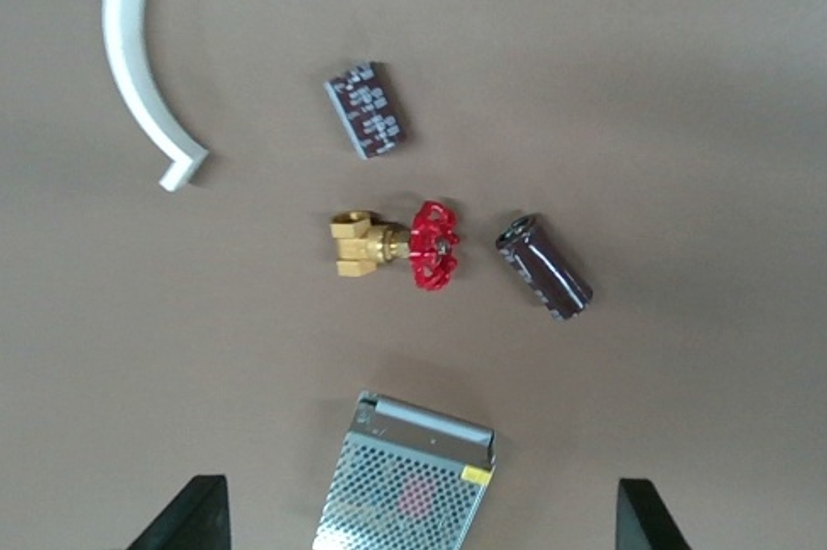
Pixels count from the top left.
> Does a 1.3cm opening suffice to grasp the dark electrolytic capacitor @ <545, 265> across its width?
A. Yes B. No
B
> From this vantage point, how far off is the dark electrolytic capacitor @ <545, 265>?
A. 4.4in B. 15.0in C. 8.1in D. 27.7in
B
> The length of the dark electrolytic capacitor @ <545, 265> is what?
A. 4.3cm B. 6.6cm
B
